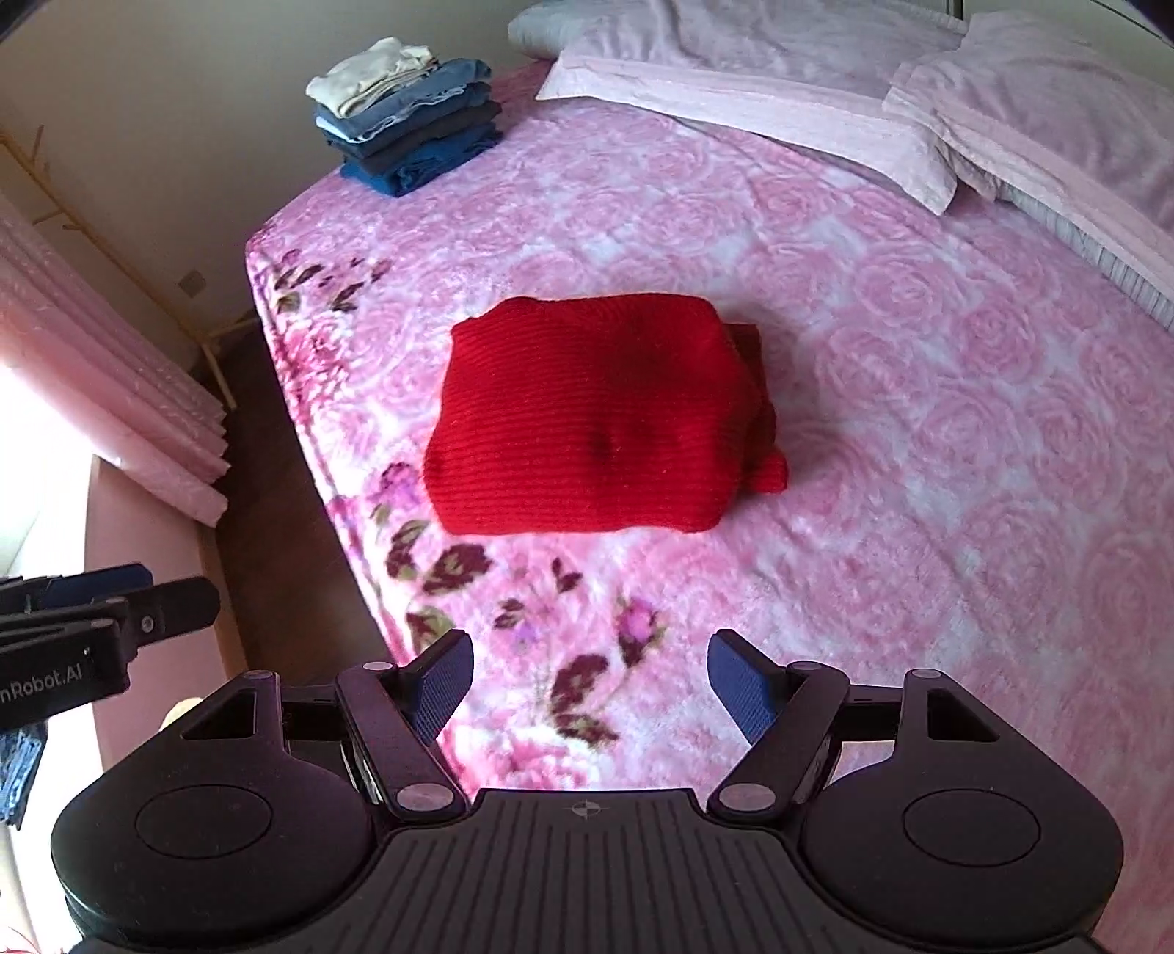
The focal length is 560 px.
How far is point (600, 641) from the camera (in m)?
0.405
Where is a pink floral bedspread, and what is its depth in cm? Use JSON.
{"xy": [976, 402], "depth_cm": 41.3}
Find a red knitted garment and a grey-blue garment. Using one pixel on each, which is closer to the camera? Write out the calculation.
Red knitted garment: at (588, 415), depth ≈ 38.9 cm
Grey-blue garment: at (450, 78), depth ≈ 67.1 cm
Compare the depths: 38.9 < 67.1
Closer: red knitted garment
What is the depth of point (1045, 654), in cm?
31.7
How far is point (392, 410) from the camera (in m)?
0.562
